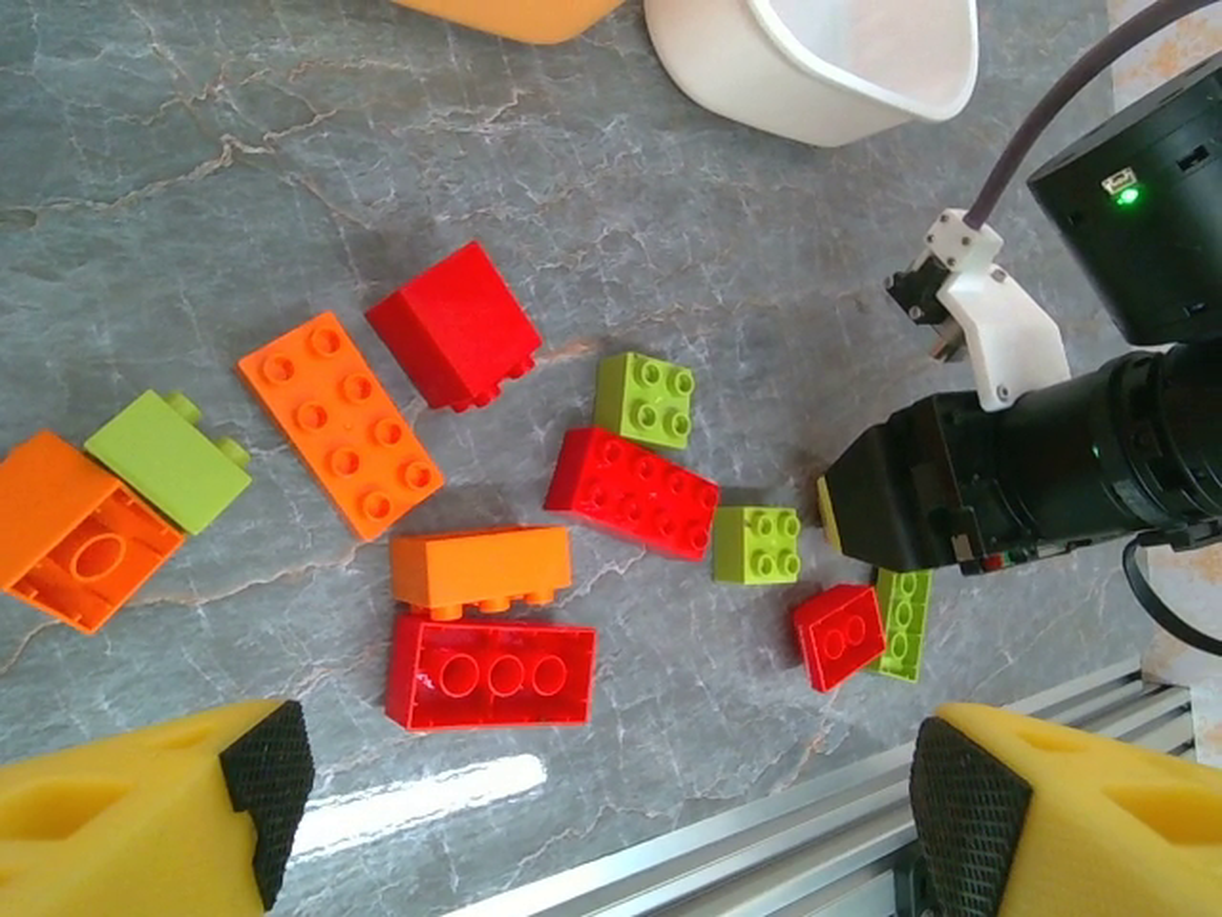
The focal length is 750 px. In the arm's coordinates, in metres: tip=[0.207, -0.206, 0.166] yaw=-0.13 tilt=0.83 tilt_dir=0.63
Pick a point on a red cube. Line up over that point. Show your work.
Red cube: at (455, 325)
Spot straight below the gripper: (285, 620)
Gap right in the picture ≈ 0.038 m
Gap up in the picture ≈ 0.086 m
Picture right, in the arm's axes = (cos(yaw), sin(yaw)) = (cos(-0.13), sin(-0.13)) = (0.992, -0.130)
Picture up, in the arm's axes = (-sin(yaw), cos(yaw)) = (0.130, 0.992)
Move = gap right × picture right + gap up × picture up = 0.038 × (0.992, -0.130) + 0.086 × (0.130, 0.992) = (0.049, 0.080) m
Goal = tip + move = (0.207, -0.206) + (0.049, 0.080) = (0.256, -0.126) m
Length of the move = √(0.049² + 0.080²) = 0.094 m
Lined up to begin with (within 0.02 m)? 0.094 ≥ 0.02, so no
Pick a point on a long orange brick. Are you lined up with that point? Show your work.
Long orange brick: at (340, 423)
Spot straight below the gripper: (285, 620)
Gap right in the picture ≈ 0.012 m
Gap up in the picture ≈ 0.058 m
Picture right, in the arm's axes = (cos(yaw), sin(yaw)) = (cos(-0.13), sin(-0.13)) = (0.992, -0.130)
Picture up, in the arm's axes = (-sin(yaw), cos(yaw)) = (0.130, 0.992)
Move = gap right × picture right + gap up × picture up = 0.012 × (0.992, -0.130) + 0.058 × (0.130, 0.992) = (0.019, 0.056) m
Goal = tip + move = (0.207, -0.206) + (0.019, 0.056) = (0.226, -0.150) m
Length of the move = √(0.019² + 0.056²) = 0.059 m
Lined up (within 0.02 m)? 0.059 ≥ 0.02, so no
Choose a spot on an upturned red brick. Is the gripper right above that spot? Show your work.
Upturned red brick: at (491, 671)
Spot straight below the gripper: (285, 620)
Gap right in the picture ≈ 0.058 m
Gap up in the picture ≈ -0.019 m
Picture right, in the arm's axes = (cos(yaw), sin(yaw)) = (cos(-0.13), sin(-0.13)) = (0.992, -0.130)
Picture up, in the arm's axes = (-sin(yaw), cos(yaw)) = (0.130, 0.992)
Move = gap right × picture right + gap up × picture up = 0.058 × (0.992, -0.130) + (-0.019) × (0.130, 0.992) = (0.055, -0.026) m
Goal = tip + move = (0.207, -0.206) + (0.055, -0.026) = (0.262, -0.232) m
Length of the move = √(0.055² + (-0.026)²) = 0.061 m
Lined up (within 0.02 m)? 0.061 ≥ 0.02, so no
